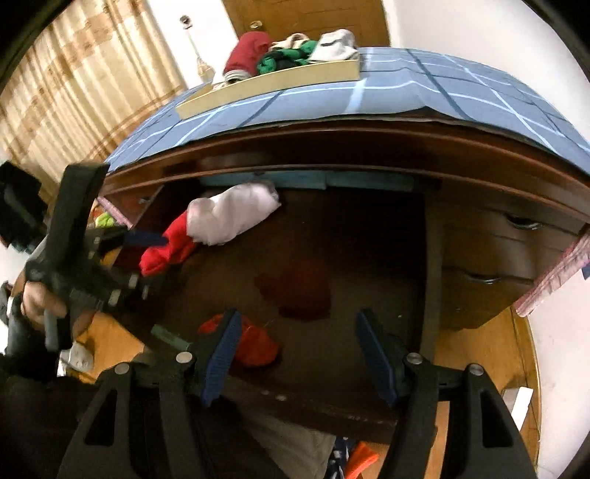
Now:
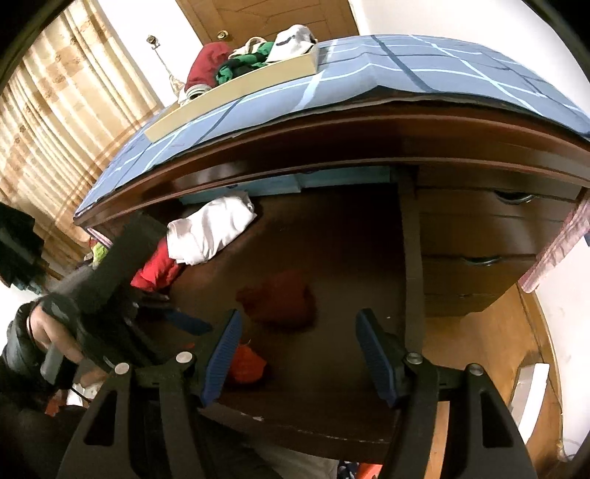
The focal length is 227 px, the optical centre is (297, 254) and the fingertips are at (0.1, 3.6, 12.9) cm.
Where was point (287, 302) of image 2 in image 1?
[303, 293]
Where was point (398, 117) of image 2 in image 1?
[436, 136]
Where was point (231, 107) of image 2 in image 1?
[272, 97]
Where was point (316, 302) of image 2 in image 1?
[332, 296]
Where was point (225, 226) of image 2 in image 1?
[248, 211]
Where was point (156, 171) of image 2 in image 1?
[190, 147]
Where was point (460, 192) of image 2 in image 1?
[473, 210]
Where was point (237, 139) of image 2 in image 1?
[283, 129]
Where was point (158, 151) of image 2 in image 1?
[192, 128]
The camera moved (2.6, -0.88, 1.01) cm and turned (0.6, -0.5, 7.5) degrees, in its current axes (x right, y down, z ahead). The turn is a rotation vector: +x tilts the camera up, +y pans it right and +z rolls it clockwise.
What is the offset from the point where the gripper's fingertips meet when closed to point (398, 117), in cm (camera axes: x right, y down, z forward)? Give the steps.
Same point in image 1: (436, 136)
Lens distortion: too large to triangulate
Depth ≈ 11.8 cm
Right of the camera ≈ 6.6 cm
Down from the camera ≈ -9.0 cm
Offset = (right, down, depth) - fingertips = (6.6, -9.0, 11.8) - (0.1, 3.6, 12.9) = (6.5, -12.6, -1.1) cm
Would the fingertips close on that exact spot? no
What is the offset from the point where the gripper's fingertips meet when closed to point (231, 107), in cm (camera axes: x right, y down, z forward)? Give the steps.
Same point in image 1: (272, 97)
Lens distortion: too large to triangulate
Depth ≈ 21.5 cm
Right of the camera ≈ -7.7 cm
Down from the camera ≈ -17.1 cm
Offset = (right, down, depth) - fingertips = (-7.7, -17.1, 21.5) - (0.1, 3.6, 12.9) = (-7.8, -20.7, 8.6) cm
Would the fingertips close on that exact spot? no
